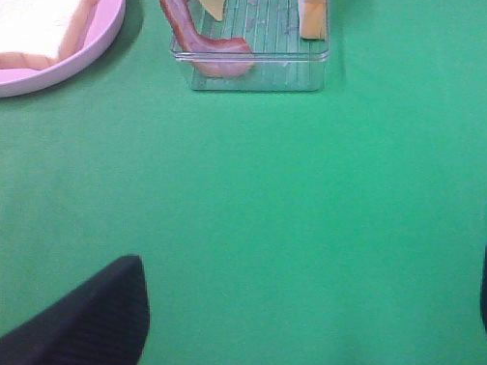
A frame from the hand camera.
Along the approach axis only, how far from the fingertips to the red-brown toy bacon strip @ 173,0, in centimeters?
32
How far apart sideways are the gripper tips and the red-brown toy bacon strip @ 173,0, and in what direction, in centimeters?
left 10
